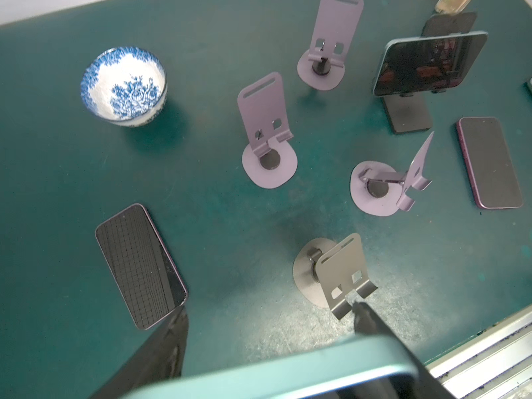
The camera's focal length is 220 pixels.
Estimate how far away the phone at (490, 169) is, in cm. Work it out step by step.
Actual span ≈ 14.6 cm
Edge pixels: (477, 117), (501, 208)
Apparent span = √((501 − 477)² + (208 − 117)²) = 94 px
Distance = focal length × actual span / apparent span = 220 × 14.6 / 94 = 34.2 cm
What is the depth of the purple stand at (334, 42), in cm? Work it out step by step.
Actual span ≈ 5.8 cm
Edge pixels: (312, 36), (348, 47)
Apparent span = √((348 − 312)² + (47 − 36)²) = 38 px
Distance = focal length × actual span / apparent span = 220 × 5.8 / 38 = 33.6 cm
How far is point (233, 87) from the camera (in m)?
0.390
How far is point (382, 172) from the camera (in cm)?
35.6
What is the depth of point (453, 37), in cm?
29.2
